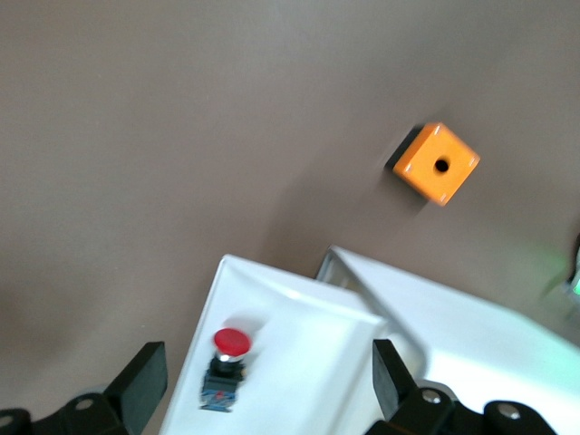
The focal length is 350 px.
The end effector points straight at the button at x=227, y=365 after shifting 5.0cm to the left and 10.2cm down.
The drawer at x=273, y=284 is located 14.8cm from the end effector's fingertips.
Ignoring sideways offset, the button at x=227, y=365 is ahead of the fingertips along the tool axis by 16.5cm.
